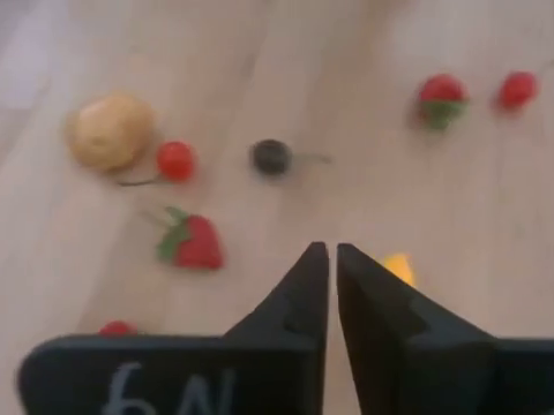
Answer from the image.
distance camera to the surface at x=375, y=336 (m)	0.064
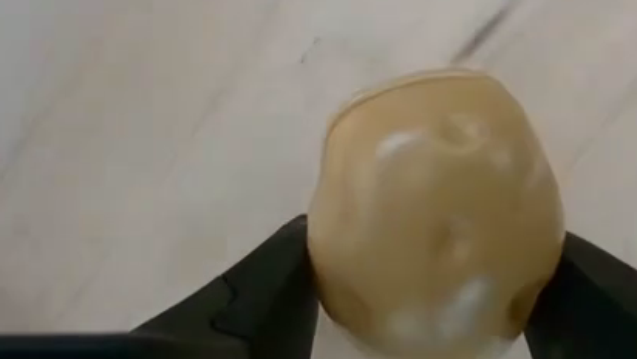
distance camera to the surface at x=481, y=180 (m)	0.074
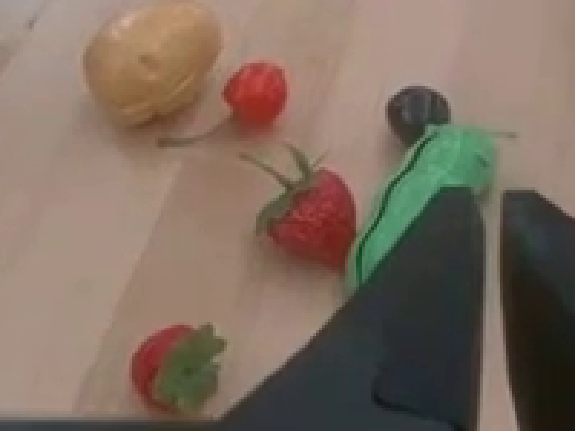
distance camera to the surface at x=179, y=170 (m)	0.370
